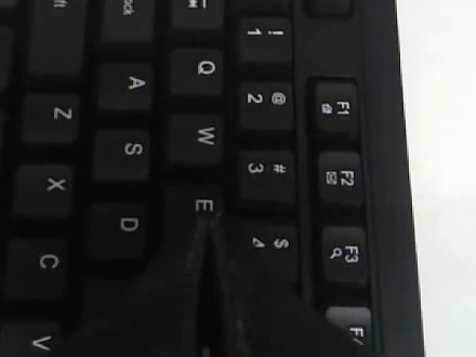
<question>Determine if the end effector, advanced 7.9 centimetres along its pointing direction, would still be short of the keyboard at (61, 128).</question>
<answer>No</answer>
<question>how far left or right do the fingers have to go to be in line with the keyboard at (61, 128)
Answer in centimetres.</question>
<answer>Approximately 3.8 centimetres to the left.</answer>
